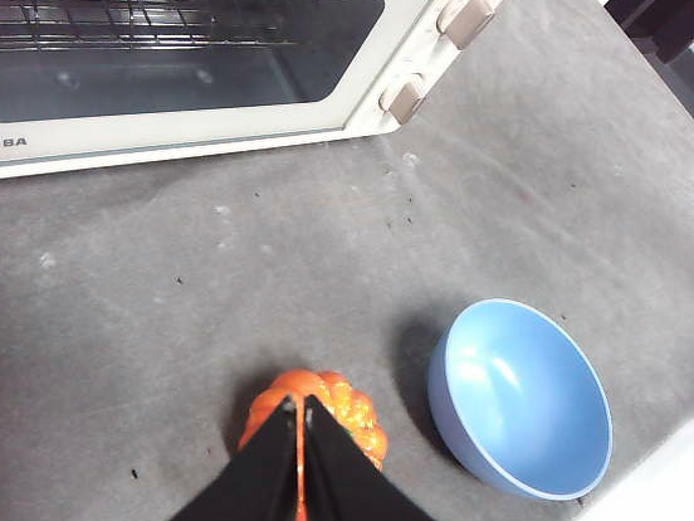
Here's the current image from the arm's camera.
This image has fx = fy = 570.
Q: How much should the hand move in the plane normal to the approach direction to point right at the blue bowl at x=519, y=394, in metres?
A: right 0.168m; down 0.170m
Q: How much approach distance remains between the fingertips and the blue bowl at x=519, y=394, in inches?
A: 11.0in
